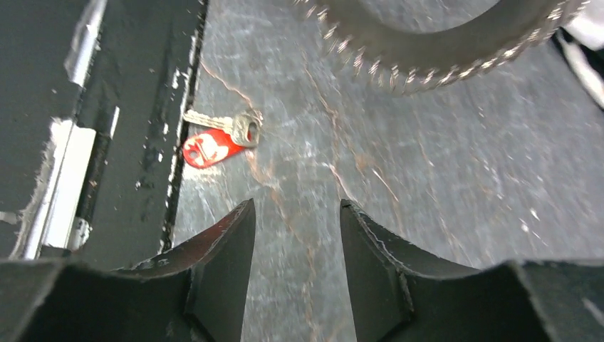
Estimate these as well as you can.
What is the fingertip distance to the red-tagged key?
about 9.2 cm
